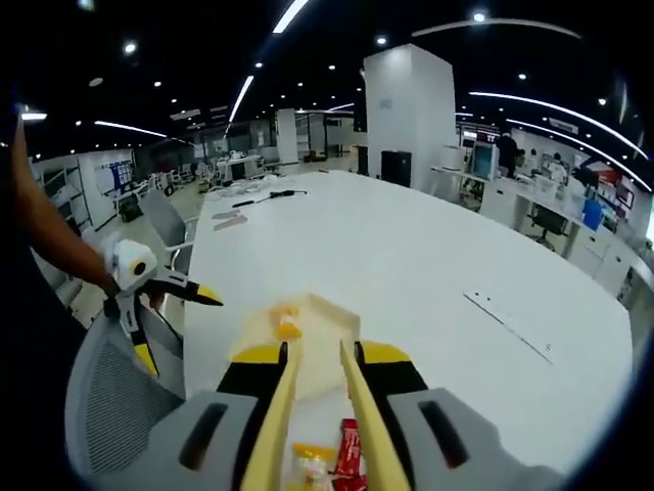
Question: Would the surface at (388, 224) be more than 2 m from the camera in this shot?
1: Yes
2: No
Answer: 2

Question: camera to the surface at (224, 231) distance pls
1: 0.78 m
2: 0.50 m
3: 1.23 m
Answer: 1

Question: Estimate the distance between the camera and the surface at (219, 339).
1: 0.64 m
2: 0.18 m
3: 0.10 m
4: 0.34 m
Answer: 4

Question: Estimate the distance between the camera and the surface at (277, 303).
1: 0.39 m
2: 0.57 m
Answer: 1

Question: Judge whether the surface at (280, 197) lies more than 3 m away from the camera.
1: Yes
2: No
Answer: 2

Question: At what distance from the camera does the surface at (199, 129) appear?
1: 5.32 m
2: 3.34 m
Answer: 1

